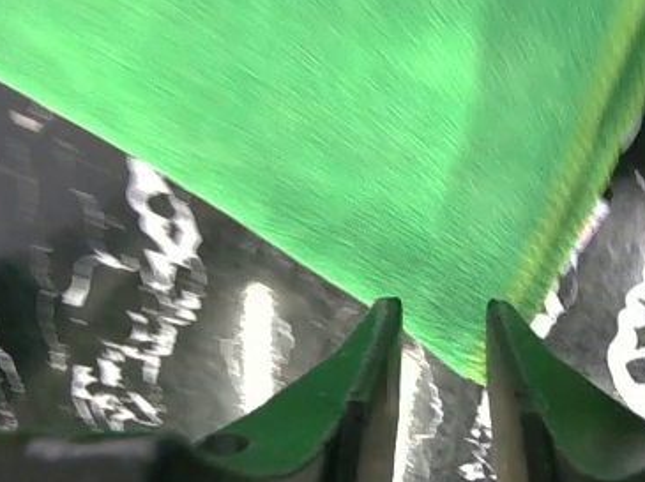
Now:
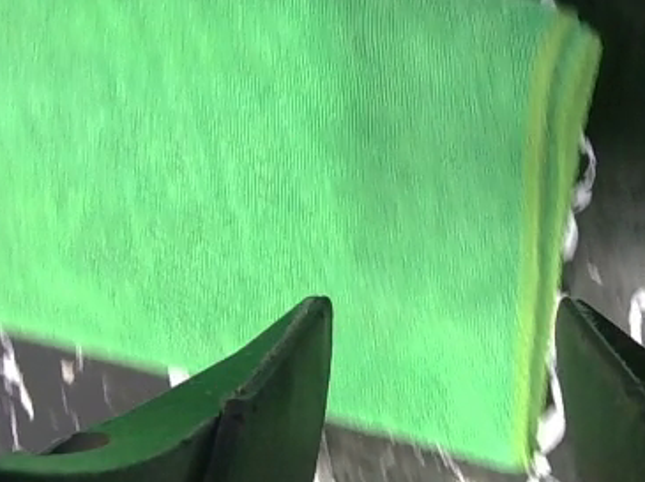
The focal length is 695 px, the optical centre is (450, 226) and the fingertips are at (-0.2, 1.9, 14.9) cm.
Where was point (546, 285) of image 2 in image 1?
[591, 176]
